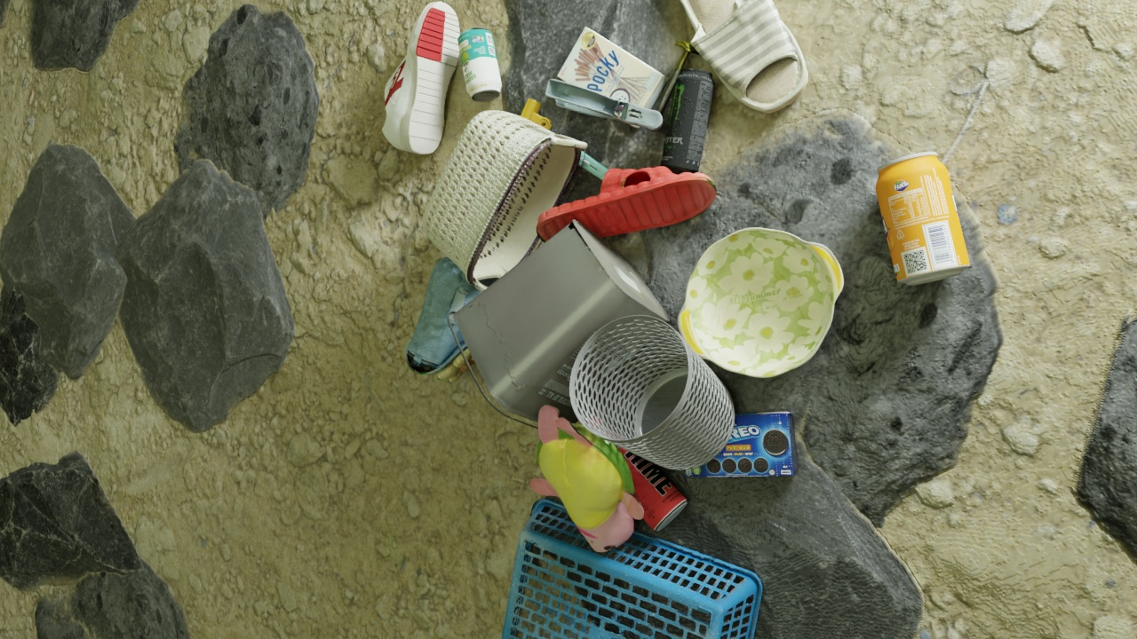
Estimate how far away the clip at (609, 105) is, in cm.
113.2
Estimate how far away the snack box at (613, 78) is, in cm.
116.5
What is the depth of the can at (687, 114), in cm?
109.6
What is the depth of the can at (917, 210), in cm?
94.6
